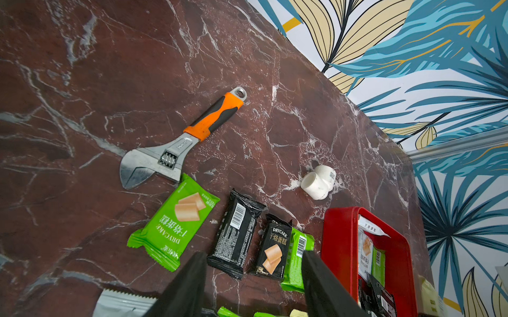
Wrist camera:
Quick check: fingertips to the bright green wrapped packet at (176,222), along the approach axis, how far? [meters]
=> 0.072 meters
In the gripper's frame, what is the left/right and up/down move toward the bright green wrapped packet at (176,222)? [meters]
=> 0.079 meters to the left, 0.049 meters down
